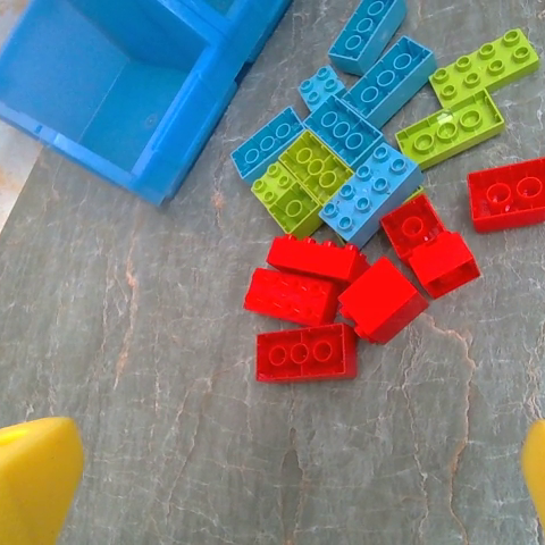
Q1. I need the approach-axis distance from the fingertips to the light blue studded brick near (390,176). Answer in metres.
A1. approx. 0.209 metres

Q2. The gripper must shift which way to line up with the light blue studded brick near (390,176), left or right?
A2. right

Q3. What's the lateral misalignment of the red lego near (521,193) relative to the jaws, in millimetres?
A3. right: 126 millimetres

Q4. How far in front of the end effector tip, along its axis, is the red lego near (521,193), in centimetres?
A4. approx. 18.1 centimetres

